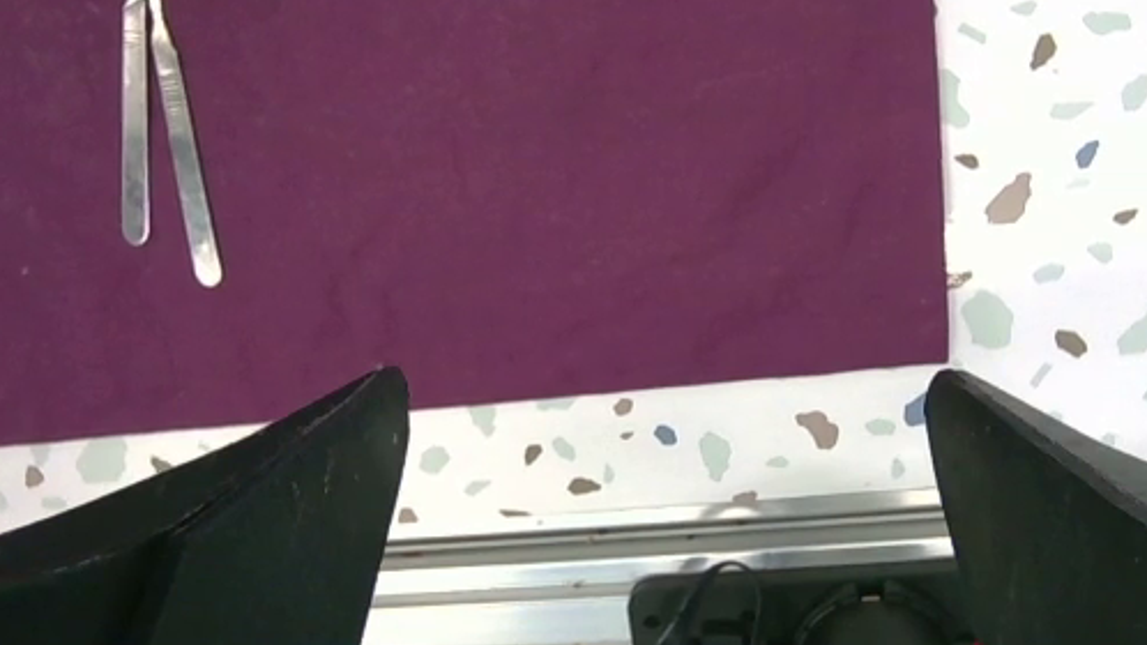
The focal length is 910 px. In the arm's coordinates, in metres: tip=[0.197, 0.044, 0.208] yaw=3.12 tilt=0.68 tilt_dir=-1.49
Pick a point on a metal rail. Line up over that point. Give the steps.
Metal rail: at (613, 533)
Where the gripper would land: (717, 224)
Offset right in the picture ≈ -0.043 m
Offset up in the picture ≈ -0.134 m
Picture right, in the arm's axes = (cos(yaw), sin(yaw)) = (cos(3.12), sin(3.12)) = (-1.000, 0.022)
Picture up, in the arm's axes = (-sin(yaw), cos(yaw)) = (-0.022, -1.000)
Move = offset right × picture right + offset up × picture up = -0.043 × (-1.000, 0.022) + (-0.134) × (-0.022, -1.000) = (0.046, 0.133) m
New position = tip + move = (0.197, 0.044) + (0.046, 0.133) = (0.243, 0.177) m
Length of the move = √(0.046² + 0.133²) = 0.141 m
Already lined up (within 0.02 m)? 0.141 ≥ 0.02, so no
